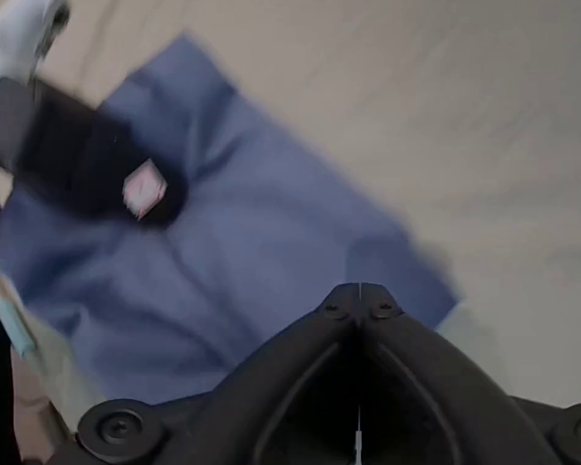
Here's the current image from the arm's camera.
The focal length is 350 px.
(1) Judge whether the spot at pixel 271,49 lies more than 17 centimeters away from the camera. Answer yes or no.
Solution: yes
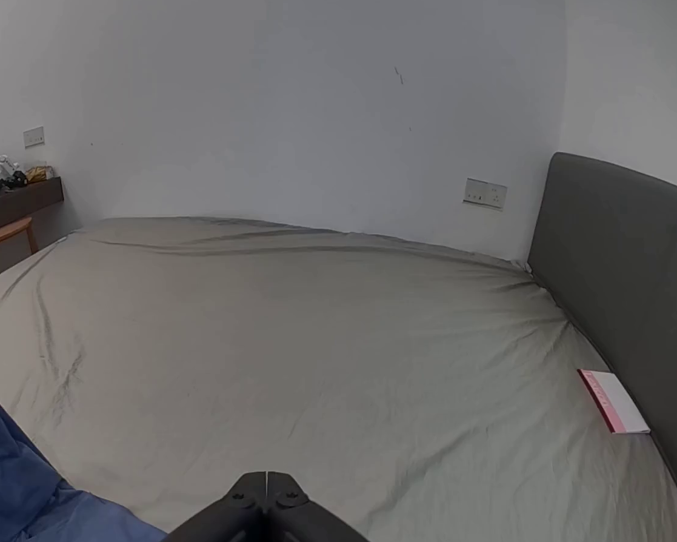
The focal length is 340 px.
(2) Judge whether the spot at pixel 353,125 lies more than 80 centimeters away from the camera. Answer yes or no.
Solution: yes
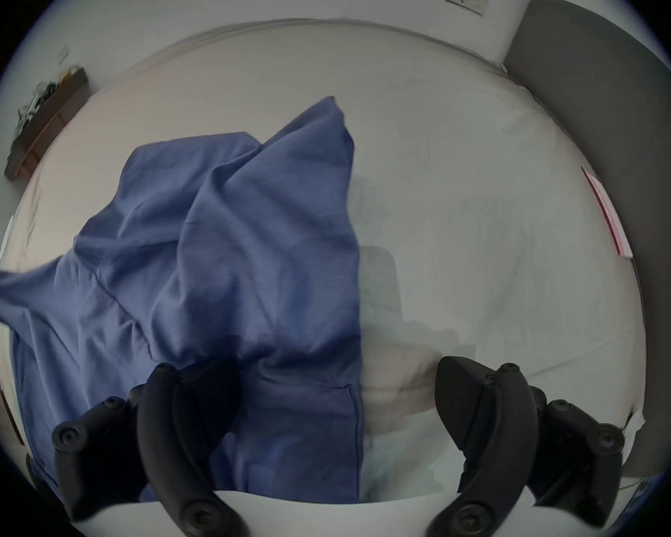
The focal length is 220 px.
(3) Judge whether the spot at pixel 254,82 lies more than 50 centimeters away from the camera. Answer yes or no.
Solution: no
